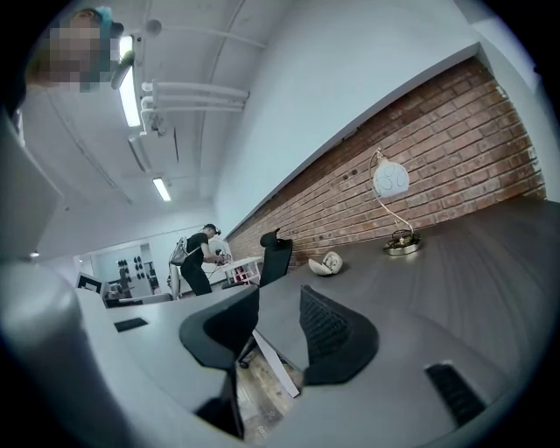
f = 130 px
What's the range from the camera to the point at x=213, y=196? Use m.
4.49 m.

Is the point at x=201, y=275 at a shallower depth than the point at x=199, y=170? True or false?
True.

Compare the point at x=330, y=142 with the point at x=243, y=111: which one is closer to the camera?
The point at x=330, y=142.

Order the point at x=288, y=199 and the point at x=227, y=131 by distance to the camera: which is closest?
The point at x=288, y=199.

